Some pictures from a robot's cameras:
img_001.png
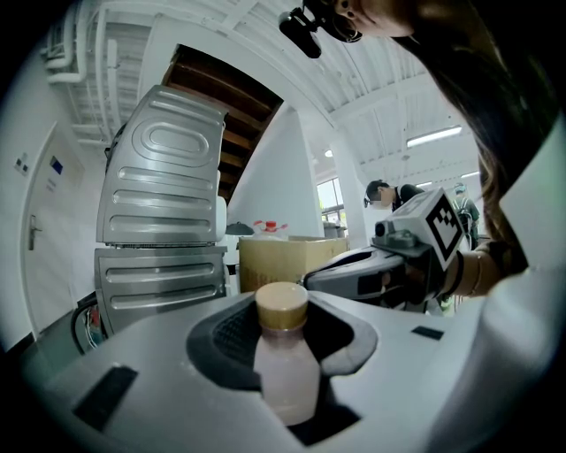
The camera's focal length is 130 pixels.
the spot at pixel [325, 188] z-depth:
411 cm
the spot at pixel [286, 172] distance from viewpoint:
135 cm
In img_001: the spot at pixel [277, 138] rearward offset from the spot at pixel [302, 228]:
26 cm
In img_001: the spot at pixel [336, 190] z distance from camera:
388 cm
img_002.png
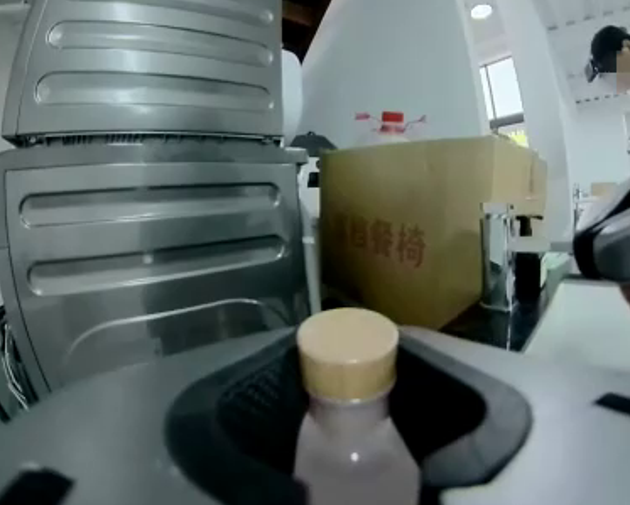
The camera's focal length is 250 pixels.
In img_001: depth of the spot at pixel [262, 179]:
163 cm
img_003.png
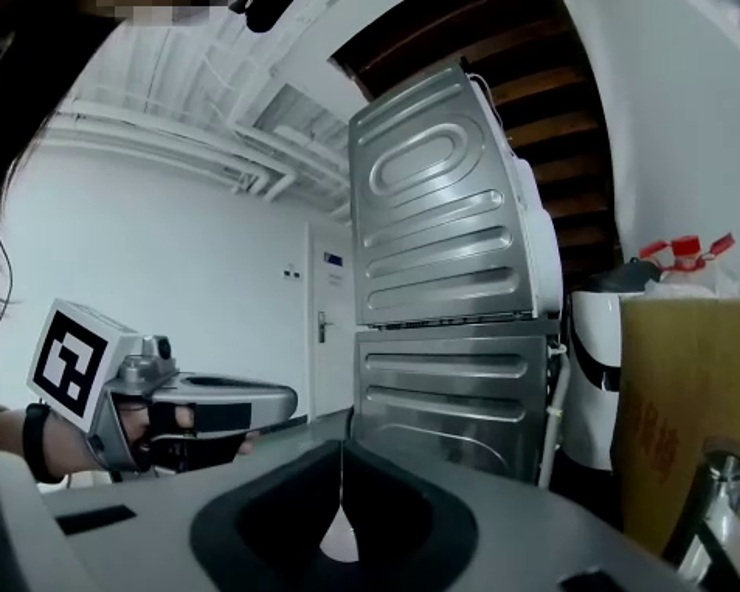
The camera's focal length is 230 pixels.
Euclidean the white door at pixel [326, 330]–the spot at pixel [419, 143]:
199 cm
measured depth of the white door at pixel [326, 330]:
234 cm
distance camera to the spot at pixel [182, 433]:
11 cm
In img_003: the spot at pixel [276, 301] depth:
197 cm
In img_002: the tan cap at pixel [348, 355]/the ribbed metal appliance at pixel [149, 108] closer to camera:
The tan cap
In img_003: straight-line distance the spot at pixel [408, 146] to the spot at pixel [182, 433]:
78 cm
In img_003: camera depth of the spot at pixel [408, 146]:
63 cm
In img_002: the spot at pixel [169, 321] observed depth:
38 cm
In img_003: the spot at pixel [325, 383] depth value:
222 cm
